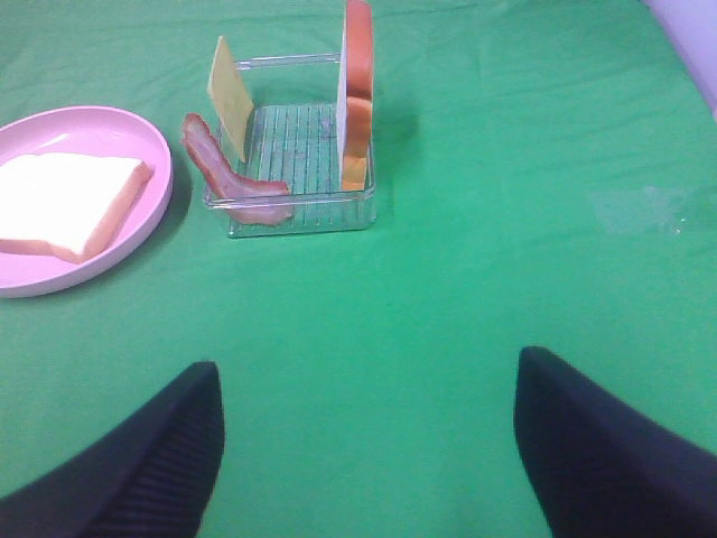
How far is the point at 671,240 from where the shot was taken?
1.439 ft

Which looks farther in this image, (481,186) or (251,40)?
(251,40)

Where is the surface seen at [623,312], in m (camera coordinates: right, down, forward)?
(0.188, 0.045, 0.401)

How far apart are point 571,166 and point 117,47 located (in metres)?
0.519

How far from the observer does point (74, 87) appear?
609mm

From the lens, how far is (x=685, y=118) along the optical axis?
1.723ft

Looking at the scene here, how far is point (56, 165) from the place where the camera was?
492mm

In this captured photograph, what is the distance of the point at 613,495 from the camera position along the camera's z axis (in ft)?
0.262

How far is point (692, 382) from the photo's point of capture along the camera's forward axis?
1.199 feet

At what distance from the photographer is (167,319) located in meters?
0.418

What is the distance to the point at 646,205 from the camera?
1.515ft

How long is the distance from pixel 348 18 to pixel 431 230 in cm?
17.3

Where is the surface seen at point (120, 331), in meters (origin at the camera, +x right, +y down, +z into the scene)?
(-0.175, 0.061, 0.415)

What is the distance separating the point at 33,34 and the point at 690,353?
76.0 centimetres

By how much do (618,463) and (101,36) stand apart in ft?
2.432

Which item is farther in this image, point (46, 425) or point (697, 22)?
point (697, 22)

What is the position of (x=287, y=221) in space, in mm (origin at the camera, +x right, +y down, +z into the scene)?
(-58, -22, 458)

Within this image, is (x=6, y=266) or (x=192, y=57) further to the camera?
(x=192, y=57)

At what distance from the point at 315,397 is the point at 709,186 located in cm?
36.7

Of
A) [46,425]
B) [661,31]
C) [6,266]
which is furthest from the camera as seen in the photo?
[661,31]

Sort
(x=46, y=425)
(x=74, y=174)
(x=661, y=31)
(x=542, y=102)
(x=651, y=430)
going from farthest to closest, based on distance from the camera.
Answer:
(x=661, y=31) > (x=542, y=102) > (x=74, y=174) > (x=46, y=425) > (x=651, y=430)

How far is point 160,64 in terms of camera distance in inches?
24.77

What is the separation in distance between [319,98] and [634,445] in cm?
53.4
